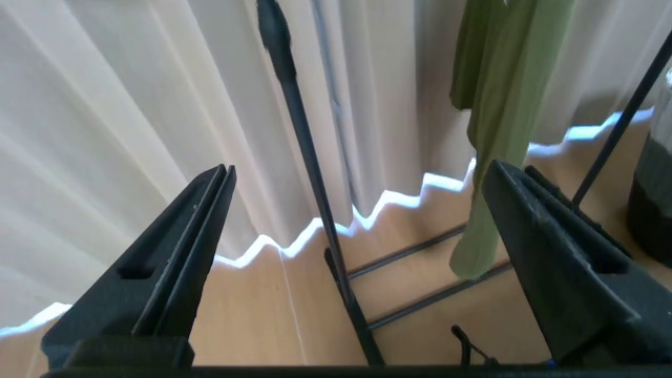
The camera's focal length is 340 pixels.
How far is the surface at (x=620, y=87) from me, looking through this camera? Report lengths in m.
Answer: 0.990 m
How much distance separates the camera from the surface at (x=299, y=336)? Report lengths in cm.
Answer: 94.6 cm
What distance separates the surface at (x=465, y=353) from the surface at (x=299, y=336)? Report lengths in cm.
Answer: 43.6 cm
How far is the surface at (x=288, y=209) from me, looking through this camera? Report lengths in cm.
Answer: 95.5 cm
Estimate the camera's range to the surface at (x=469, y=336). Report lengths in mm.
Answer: 885 mm
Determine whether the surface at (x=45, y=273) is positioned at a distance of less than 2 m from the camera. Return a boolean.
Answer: true
